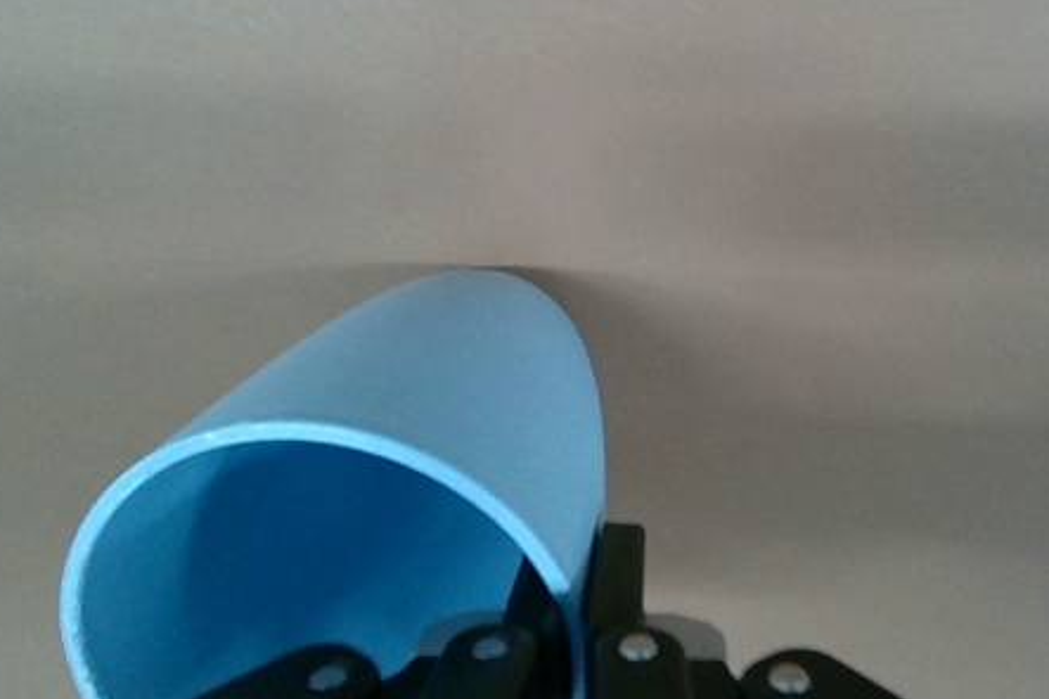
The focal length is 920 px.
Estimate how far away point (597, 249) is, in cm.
22.3
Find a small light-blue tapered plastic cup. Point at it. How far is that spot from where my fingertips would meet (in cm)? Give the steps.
Where the fingertips would meet: pixel (592, 581), depth ≈ 16.4 cm
Small light-blue tapered plastic cup: pixel (358, 503), depth ≈ 20.5 cm
Ahead = object depth - fingertip depth = 20.5 - 16.4 = 4.1 cm
Right of the fingertips ≈ -5.5 cm
Down from the fingertips ≈ -0.2 cm
Total distance = sqrt(ahead^2 + right^2 + down^2) = sqrt(4.1^2 + (-5.5)^2 + (-0.2)^2) = 6.9 cm
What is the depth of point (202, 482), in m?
0.160
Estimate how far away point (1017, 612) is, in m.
0.243
